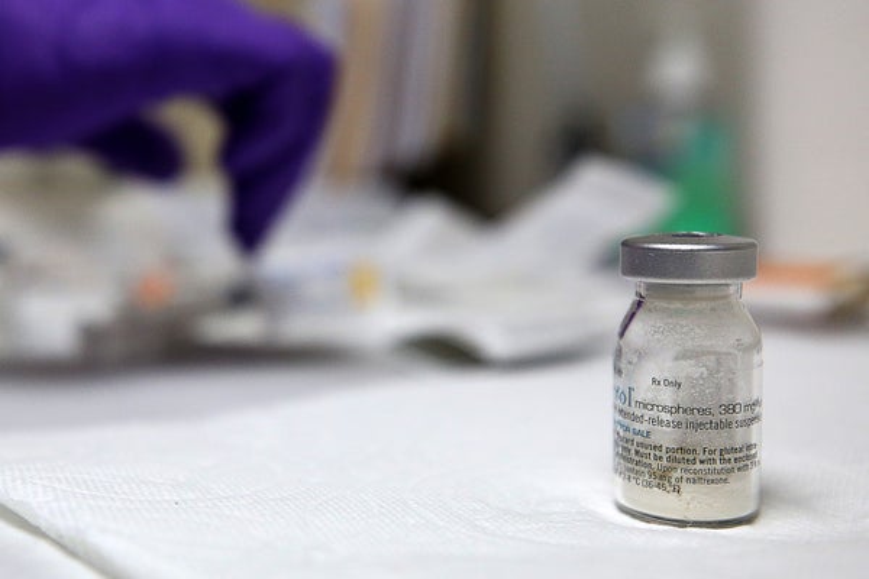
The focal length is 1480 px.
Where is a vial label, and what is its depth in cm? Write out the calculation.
Pixel: (688, 445)
Opposite edges: (616, 382), (758, 504)
Apparent size = sqrt((758 - 616)^2 + (504 - 382)^2) = 187 px
True size ≈ 2.8 cm
Distance = focal length * true size / apparent size = 1480 * 2.8 / 187 = 22.2 cm
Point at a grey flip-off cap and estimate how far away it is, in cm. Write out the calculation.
Pixel: (690, 258)
Opposite edges: (622, 256), (756, 258)
Apparent size = sqrt((756 - 622)^2 + (258 - 256)^2) = 134 px
True size ≈ 2.0 cm
Distance = focal length * true size / apparent size = 1480 * 2.0 / 134 = 22.1 cm
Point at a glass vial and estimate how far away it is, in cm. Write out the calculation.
Pixel: (687, 384)
Opposite edges: (687, 233), (690, 526)
Apparent size = sqrt((690 - 687)^2 + (526 - 233)^2) = 293 px
True size ≈ 4.5 cm
Distance = focal length * true size / apparent size = 1480 * 4.5 / 293 = 22.7 cm
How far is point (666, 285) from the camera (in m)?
0.228
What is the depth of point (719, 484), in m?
0.225
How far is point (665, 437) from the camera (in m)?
0.224
